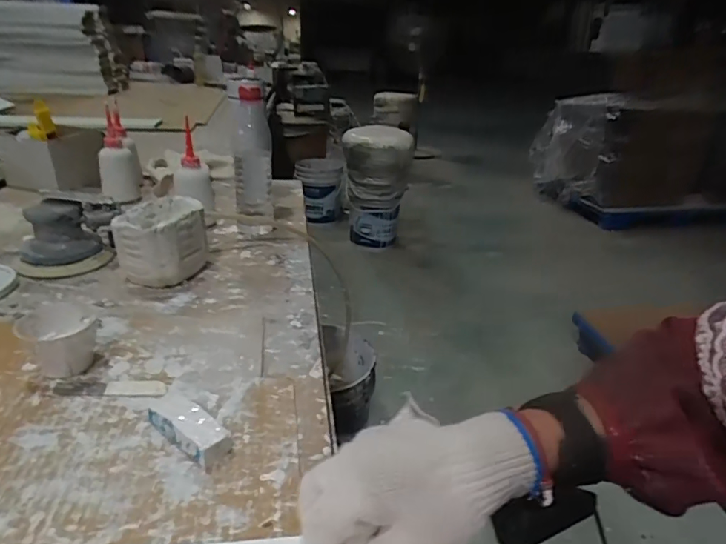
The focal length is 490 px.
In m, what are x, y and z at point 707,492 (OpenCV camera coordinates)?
(0.189, 0.121, 0.270)

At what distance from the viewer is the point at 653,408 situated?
290mm

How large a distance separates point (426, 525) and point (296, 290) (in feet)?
1.322

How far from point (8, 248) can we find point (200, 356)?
416mm

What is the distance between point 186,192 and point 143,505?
57.4 cm

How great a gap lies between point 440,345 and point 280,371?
66.61 inches

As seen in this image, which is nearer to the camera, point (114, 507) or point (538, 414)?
point (538, 414)

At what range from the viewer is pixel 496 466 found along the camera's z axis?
26.1cm

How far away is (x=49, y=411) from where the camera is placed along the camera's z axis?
403 mm

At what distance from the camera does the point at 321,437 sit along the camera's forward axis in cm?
40.0

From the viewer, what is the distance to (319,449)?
38.9 centimetres

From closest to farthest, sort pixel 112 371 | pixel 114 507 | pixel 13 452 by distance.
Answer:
pixel 114 507, pixel 13 452, pixel 112 371

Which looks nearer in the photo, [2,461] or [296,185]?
[2,461]

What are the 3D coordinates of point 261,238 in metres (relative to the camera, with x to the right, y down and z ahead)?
(-0.161, -0.053, 0.780)

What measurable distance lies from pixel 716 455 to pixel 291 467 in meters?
0.269

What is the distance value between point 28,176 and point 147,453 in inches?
31.04

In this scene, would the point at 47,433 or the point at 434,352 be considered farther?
the point at 434,352

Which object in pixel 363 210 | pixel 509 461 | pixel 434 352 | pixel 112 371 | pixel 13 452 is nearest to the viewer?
pixel 509 461

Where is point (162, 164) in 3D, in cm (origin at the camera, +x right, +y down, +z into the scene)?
(-43.0, -22.9, 105.2)

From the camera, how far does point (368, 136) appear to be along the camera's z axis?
2752 mm

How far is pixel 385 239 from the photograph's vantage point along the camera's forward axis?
290.2cm

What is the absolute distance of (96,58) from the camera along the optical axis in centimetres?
211.2

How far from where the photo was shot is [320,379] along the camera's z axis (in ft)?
1.536
